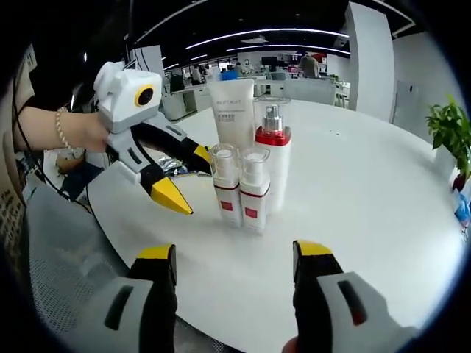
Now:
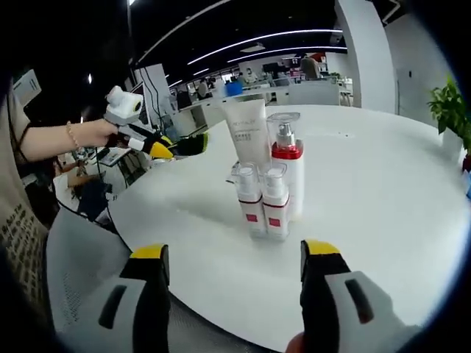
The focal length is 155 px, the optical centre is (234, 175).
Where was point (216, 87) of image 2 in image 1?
[211, 73]
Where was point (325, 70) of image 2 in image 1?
[324, 71]
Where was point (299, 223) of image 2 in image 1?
[279, 218]
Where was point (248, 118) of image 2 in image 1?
[234, 98]
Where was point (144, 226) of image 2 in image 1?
[119, 207]
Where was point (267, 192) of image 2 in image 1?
[245, 179]
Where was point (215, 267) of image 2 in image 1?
[185, 256]
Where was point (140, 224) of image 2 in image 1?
[115, 205]
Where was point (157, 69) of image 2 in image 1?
[154, 50]
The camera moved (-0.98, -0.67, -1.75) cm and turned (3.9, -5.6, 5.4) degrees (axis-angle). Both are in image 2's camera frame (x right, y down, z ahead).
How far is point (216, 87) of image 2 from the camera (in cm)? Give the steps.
In image 1: (211, 73)
Lens distortion: too large to triangulate
Estimated depth ≈ 266.0 cm
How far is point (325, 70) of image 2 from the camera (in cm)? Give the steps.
In image 1: (324, 71)
Lens distortion: too large to triangulate
Estimated depth ≈ 342.1 cm
